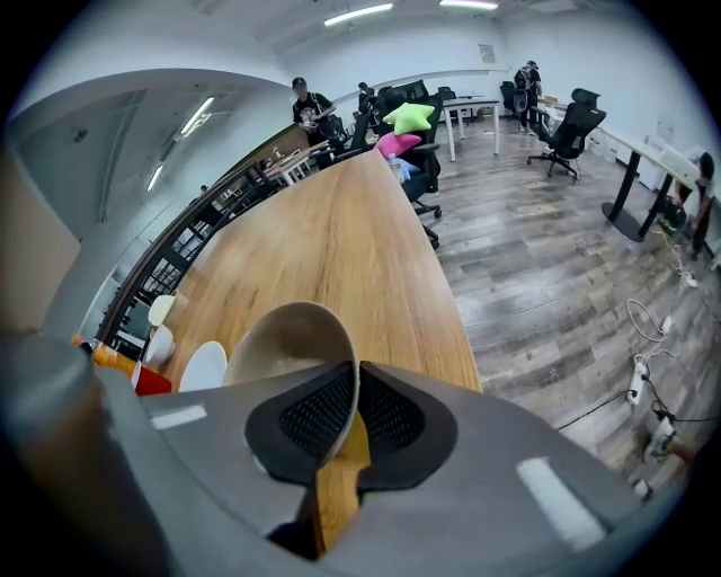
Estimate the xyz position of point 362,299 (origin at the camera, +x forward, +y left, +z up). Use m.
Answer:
(0.178, -0.002, -0.018)

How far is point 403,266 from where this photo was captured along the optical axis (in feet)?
0.601

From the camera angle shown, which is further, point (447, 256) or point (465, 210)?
point (465, 210)

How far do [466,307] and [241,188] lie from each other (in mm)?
7097

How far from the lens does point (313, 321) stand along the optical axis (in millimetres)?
121

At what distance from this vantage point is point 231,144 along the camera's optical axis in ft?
12.097

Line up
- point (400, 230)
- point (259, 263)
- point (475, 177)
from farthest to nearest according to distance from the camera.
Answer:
point (475, 177), point (259, 263), point (400, 230)

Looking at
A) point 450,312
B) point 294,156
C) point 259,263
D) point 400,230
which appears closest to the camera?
point 450,312

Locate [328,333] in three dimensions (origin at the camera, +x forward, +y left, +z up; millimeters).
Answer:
(118, 23, -36)

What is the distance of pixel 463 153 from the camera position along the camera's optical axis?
201.8 cm

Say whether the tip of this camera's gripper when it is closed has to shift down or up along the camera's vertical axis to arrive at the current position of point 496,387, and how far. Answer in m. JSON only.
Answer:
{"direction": "down", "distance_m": 0.434}

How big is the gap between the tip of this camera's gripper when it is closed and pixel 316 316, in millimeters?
40

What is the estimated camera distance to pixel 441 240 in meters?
1.198

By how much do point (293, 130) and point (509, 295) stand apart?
20.392ft

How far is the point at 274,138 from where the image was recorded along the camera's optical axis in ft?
12.928

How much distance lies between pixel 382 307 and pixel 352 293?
0.040 m

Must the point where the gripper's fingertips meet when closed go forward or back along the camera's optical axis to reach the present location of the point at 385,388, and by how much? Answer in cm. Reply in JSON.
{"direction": "back", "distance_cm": 3.0}

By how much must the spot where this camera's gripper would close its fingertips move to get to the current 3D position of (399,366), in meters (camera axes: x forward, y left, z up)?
(0.019, -0.038, -0.014)

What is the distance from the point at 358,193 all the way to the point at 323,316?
31.7 centimetres

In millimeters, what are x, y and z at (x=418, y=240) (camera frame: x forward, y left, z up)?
(199, -71, 51)

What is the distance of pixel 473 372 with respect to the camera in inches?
4.03

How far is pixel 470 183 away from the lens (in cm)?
151.3

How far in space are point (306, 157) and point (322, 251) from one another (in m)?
2.122

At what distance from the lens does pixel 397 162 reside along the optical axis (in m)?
0.885

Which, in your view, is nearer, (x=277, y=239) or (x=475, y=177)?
(x=277, y=239)

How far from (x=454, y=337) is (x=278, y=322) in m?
0.141

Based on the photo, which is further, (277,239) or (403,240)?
(277,239)
